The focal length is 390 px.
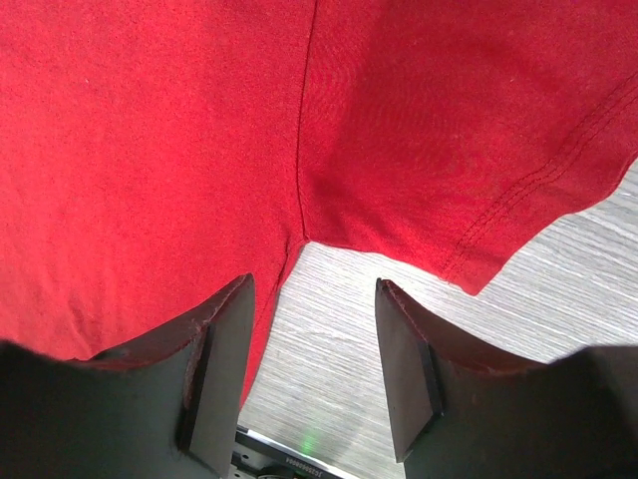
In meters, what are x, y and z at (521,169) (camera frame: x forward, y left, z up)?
(0.172, -0.089, 0.031)

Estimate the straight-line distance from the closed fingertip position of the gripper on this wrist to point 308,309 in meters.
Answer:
0.104

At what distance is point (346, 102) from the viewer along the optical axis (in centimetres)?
17.4

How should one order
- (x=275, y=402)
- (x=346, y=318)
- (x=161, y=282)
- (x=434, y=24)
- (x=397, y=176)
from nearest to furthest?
1. (x=434, y=24)
2. (x=397, y=176)
3. (x=346, y=318)
4. (x=161, y=282)
5. (x=275, y=402)

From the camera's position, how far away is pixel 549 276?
0.197 metres

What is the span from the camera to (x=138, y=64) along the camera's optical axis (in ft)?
0.627

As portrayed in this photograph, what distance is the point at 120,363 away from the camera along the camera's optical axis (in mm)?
61

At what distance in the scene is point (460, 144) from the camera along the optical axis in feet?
0.566

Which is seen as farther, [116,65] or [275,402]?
[275,402]

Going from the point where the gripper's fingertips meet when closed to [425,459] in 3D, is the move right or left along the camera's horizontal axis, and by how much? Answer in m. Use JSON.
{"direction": "right", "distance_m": 0.025}

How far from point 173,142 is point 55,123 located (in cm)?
7.7

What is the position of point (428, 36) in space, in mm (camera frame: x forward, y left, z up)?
(154, -43, 81)

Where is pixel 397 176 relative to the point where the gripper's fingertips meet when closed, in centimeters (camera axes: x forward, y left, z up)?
(3.7, -3.9, 4.8)

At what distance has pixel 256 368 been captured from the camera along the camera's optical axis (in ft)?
0.949

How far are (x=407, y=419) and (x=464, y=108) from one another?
129 millimetres

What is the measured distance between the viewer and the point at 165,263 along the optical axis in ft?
0.848

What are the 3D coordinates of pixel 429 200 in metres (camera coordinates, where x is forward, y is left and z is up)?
(0.189, -0.053, 0.019)

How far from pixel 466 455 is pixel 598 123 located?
152 mm

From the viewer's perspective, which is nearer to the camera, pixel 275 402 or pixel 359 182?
pixel 359 182

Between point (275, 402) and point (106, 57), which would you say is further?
point (275, 402)

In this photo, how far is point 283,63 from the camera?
0.173 m

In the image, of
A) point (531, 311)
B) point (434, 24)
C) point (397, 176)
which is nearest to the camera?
point (434, 24)

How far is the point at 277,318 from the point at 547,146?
0.183m

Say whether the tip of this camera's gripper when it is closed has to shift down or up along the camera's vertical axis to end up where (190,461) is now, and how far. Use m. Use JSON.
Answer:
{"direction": "down", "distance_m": 0.029}

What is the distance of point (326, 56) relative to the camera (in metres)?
0.165

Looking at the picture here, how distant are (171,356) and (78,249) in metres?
0.250

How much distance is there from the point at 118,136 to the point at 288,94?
0.346 feet
